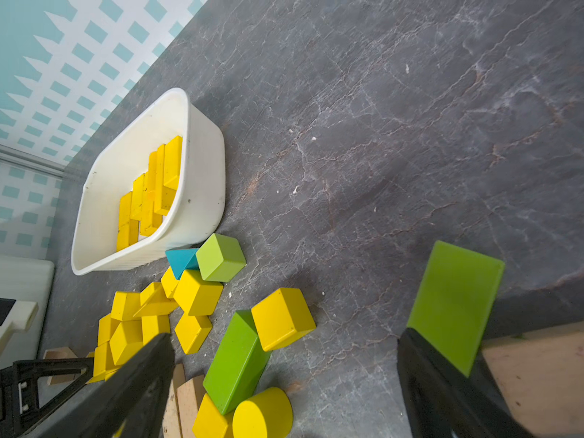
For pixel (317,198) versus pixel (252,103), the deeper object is pixel (252,103).
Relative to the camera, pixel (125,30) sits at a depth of 474 millimeters.
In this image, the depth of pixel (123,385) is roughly 67 millimeters.
